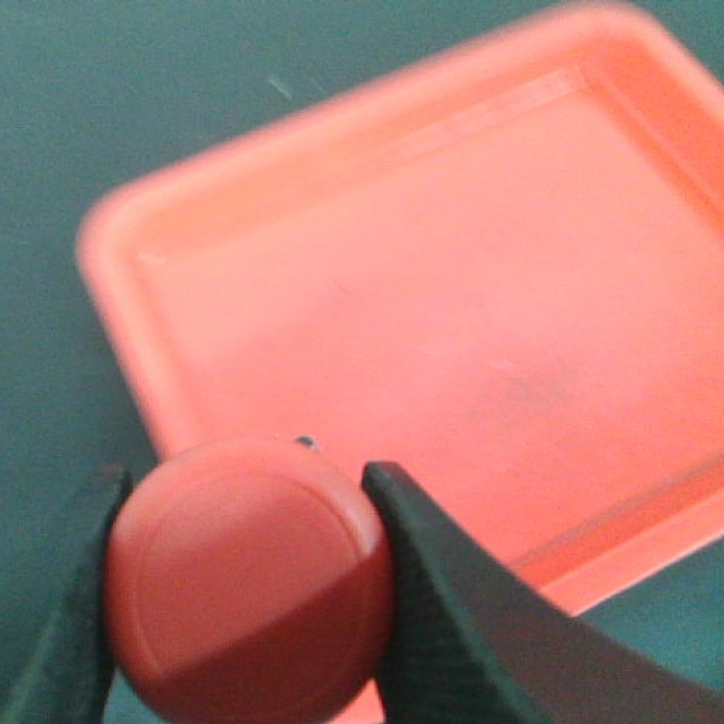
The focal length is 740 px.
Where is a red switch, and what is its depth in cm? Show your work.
Position in the image: (246, 590)
Edge pixels: (104, 582), (391, 582)
Span in pixels = 391 - 104 = 287 px
True span: about 3.3 cm
Distance = focal length * true span / span in pixels = 740 * 3.3 / 287 = 8.5 cm
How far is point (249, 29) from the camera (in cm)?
45.3
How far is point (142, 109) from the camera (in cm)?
43.4
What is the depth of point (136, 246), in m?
0.388
